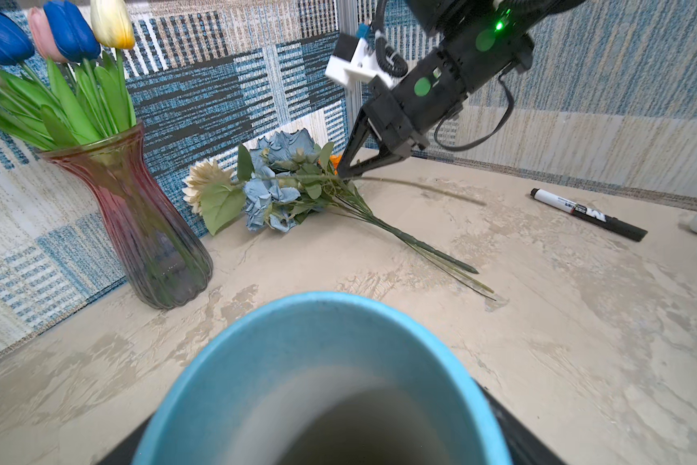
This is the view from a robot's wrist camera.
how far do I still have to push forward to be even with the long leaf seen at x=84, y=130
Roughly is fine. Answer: 23 cm.
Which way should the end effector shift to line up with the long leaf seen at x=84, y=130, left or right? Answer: Left.
